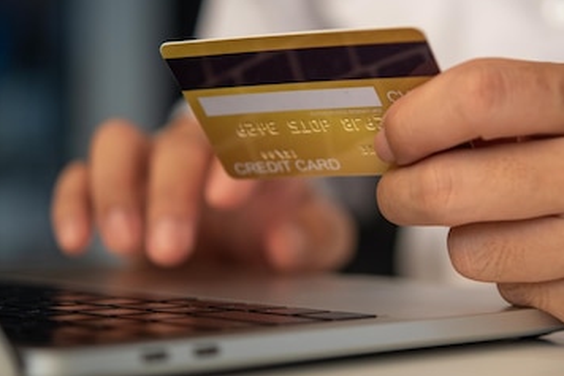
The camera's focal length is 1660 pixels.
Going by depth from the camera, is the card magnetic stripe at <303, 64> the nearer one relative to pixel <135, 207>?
yes

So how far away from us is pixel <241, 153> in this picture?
about 59.3 centimeters

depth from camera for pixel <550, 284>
about 56.5 centimeters

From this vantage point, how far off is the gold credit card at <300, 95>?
about 55.2 centimeters

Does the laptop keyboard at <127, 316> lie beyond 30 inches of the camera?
no

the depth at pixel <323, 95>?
about 54.8 centimeters

